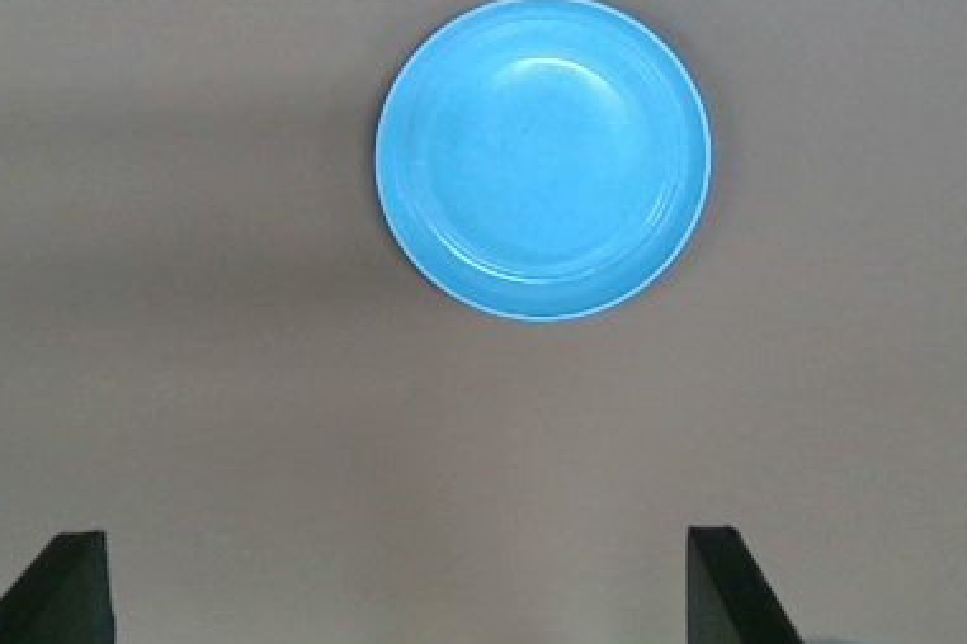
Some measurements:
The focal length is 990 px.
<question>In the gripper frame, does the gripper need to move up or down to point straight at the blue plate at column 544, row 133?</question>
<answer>The gripper should go up.</answer>
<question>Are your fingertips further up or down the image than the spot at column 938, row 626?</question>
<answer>The fingertips are further up in the image.</answer>
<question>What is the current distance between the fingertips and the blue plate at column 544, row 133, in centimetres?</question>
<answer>44.6 centimetres in a straight line.</answer>
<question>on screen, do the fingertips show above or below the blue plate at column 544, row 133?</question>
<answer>In the image, the fingertips are below the blue plate at column 544, row 133.</answer>
